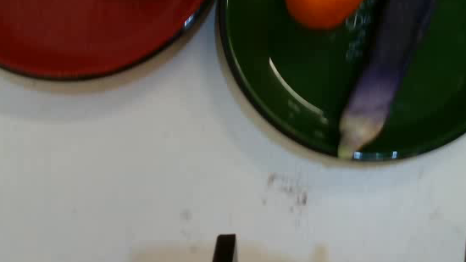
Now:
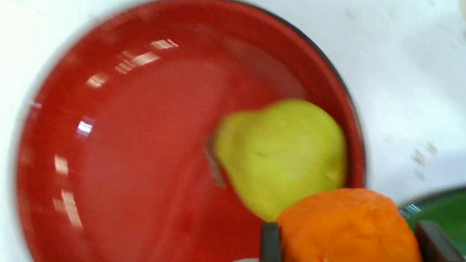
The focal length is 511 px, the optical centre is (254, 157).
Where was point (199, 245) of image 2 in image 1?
[114, 1]
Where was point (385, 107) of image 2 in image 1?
out of view
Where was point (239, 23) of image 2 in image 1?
out of view
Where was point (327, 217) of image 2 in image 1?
out of view
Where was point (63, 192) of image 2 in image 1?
out of view
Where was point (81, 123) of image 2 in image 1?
out of view
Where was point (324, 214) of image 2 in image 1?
out of view
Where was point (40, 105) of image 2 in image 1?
out of view
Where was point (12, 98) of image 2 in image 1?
out of view
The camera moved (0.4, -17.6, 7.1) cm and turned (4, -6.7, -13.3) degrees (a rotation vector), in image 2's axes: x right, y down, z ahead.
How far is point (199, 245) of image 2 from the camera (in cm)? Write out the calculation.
Same point in image 1: (114, 1)
Lens distortion: small
Corrected for the turn = (114, 1) rotated by (-4, 6.7, 13.3) degrees = (212, 22)
Parallax in y = 22 - 245 = -223 px
Pixels from centre = 22 - 157 = -135 px
Depth = (focal length * move down - pixels from centre * move ahead) / parallax = (511 * (-17.6) - (-135) * 7.1) / (-223) = (-8993.6 - (-958.5)) / (-223) = -8035.1 / (-223) = 36.0 cm
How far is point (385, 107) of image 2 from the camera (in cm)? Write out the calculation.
Same point in image 1: out of view, so can't triangulate
Depth by eye ≈ 36.4 cm
